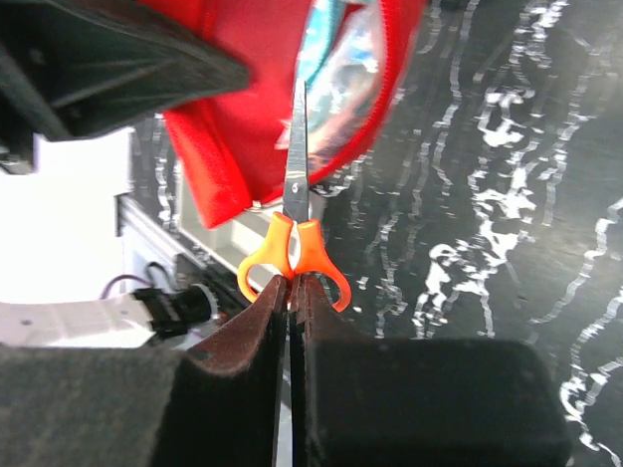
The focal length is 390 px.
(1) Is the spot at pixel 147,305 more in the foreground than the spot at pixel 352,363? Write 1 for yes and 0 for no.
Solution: 0
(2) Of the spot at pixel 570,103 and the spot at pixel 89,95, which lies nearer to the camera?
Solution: The spot at pixel 89,95
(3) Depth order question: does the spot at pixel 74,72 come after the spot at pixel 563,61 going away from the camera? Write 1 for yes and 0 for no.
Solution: 0
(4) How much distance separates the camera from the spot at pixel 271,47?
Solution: Around 17 cm
